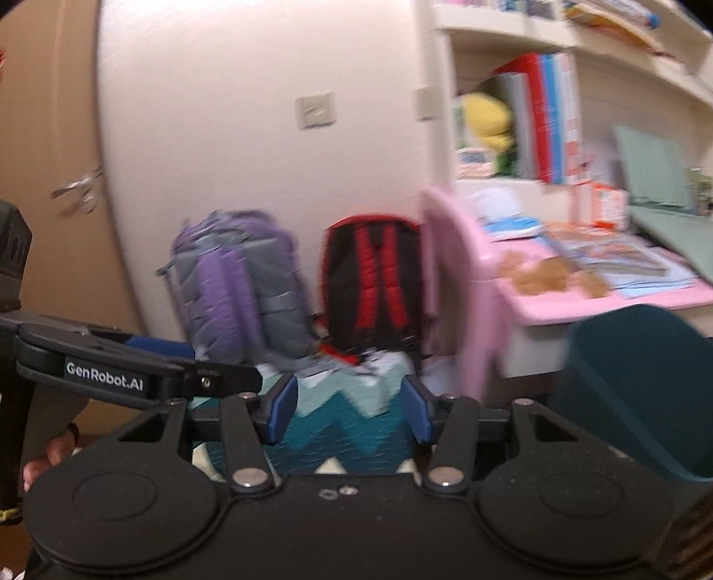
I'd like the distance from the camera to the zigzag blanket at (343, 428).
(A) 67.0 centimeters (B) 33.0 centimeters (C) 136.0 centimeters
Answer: (A)
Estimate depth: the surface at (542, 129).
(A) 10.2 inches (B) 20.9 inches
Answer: (B)
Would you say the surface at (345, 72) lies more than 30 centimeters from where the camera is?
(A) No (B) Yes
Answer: (B)
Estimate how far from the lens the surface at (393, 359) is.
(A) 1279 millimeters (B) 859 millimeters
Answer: (B)
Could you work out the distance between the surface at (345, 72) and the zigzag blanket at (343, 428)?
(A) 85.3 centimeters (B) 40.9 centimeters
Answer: (A)
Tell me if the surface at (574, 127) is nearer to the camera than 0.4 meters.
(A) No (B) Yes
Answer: (A)
